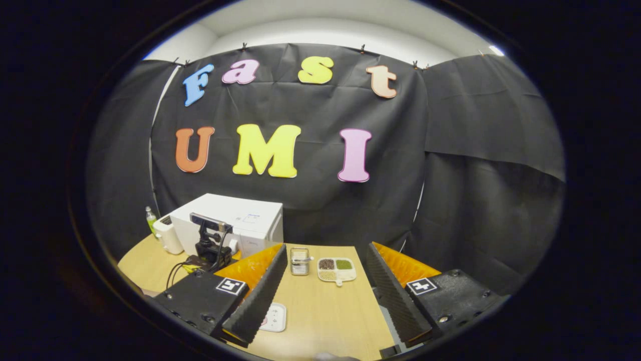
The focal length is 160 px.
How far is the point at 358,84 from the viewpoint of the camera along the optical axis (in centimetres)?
69.8

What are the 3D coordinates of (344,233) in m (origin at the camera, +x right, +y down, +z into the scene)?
(0.130, 0.320, 0.875)

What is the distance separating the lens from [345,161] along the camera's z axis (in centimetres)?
78.8

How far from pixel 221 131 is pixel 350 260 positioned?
988mm

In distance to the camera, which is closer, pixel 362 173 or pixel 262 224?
pixel 262 224

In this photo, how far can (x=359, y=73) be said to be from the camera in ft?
2.240

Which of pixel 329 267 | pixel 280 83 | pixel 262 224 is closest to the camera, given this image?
pixel 262 224

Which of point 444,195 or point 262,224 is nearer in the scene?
point 262,224

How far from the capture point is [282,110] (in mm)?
720

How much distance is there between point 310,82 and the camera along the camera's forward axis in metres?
0.685

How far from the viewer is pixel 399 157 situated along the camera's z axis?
79.0cm

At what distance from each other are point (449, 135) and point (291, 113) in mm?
825

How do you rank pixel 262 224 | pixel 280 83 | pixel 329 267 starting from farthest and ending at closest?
pixel 280 83
pixel 329 267
pixel 262 224

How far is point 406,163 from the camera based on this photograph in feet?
2.603

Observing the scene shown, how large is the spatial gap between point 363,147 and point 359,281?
27.65 inches

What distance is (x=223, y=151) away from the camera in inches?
28.65

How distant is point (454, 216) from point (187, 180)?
140.5cm

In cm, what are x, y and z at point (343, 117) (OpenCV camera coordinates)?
(11.2, -38.7, 74.4)

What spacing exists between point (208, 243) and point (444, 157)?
1.014m

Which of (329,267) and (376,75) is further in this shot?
(376,75)

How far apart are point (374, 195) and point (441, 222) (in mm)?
412

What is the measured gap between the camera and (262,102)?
2.287ft

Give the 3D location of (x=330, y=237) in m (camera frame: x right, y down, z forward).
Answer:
(0.050, 0.344, 0.878)
